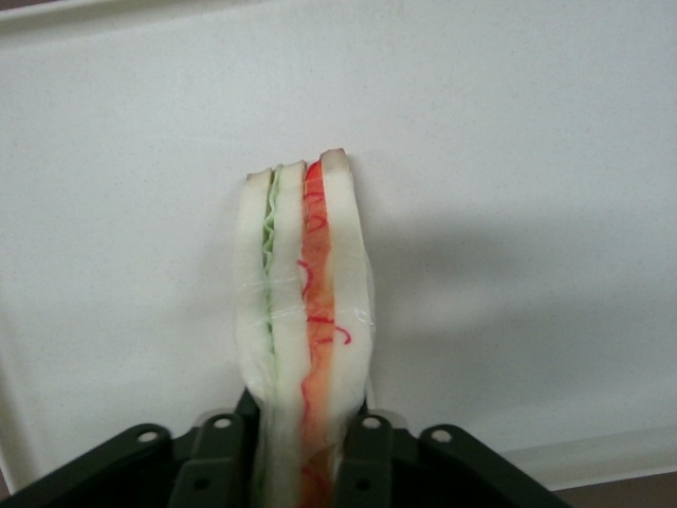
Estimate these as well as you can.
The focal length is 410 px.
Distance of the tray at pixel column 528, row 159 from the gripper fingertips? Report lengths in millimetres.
144 mm
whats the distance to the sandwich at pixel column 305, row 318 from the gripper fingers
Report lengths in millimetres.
47 mm
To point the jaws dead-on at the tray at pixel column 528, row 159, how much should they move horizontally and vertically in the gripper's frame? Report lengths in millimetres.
right: 100 mm, then up: 93 mm
